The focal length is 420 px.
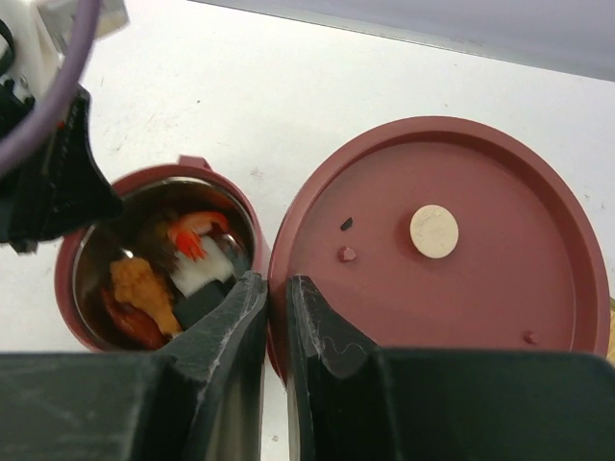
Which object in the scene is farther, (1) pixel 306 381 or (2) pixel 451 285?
(2) pixel 451 285

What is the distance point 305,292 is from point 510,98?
0.493 meters

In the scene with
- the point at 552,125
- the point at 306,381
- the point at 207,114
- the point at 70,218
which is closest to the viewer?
the point at 306,381

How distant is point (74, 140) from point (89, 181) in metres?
0.037

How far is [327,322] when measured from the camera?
0.096 meters

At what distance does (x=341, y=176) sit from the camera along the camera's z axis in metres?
0.163

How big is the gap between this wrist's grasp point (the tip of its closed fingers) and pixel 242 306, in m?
0.043

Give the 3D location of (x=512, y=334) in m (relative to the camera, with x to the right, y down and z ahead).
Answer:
(0.081, 0.041, 0.169)

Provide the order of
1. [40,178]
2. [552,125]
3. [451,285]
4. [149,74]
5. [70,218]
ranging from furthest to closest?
[149,74] → [552,125] → [70,218] → [40,178] → [451,285]

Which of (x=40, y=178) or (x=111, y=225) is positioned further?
(x=111, y=225)

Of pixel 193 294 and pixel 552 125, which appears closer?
pixel 193 294

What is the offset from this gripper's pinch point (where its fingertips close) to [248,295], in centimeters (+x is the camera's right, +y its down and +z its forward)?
(-0.5, 0.0, -3.4)

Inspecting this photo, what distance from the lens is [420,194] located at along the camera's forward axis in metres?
0.168

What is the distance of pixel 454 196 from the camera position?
169 mm

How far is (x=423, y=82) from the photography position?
53.3cm

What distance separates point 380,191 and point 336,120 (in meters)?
0.374

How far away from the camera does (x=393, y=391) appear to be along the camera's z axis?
33 millimetres

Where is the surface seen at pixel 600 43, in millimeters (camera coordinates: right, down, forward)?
(344, -220, 505)

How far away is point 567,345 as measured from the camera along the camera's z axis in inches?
6.76

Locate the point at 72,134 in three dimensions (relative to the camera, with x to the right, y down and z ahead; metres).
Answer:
(-0.135, -0.055, 0.230)

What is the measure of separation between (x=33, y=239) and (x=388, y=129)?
205 millimetres

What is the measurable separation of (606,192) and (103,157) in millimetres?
586

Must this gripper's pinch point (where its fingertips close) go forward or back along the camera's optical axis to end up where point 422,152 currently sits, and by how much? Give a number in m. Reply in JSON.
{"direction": "forward", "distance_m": 0.021}

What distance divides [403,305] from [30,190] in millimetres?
201

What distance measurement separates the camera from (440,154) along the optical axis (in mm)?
171

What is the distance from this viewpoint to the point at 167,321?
278 millimetres

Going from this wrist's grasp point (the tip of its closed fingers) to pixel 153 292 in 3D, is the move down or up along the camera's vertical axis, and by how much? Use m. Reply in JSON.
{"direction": "down", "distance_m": 0.025}
